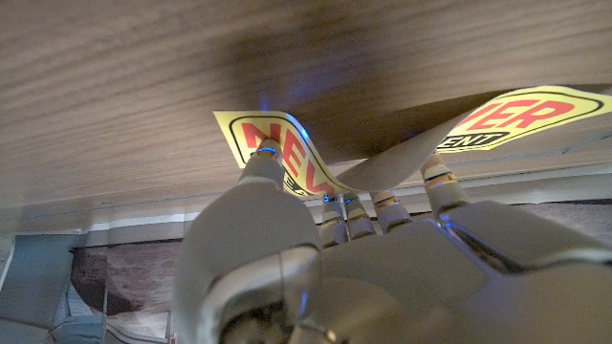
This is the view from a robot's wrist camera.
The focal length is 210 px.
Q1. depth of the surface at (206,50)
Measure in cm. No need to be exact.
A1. Approximately 8 centimeters.

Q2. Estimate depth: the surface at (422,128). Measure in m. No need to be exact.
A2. Approximately 0.15 meters.

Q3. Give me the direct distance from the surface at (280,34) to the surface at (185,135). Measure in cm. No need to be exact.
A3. Approximately 9 centimeters.

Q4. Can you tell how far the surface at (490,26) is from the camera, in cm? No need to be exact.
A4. Approximately 8 centimeters.

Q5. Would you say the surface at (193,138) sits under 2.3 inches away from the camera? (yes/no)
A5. No.

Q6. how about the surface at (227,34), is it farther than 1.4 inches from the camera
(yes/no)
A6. Yes.

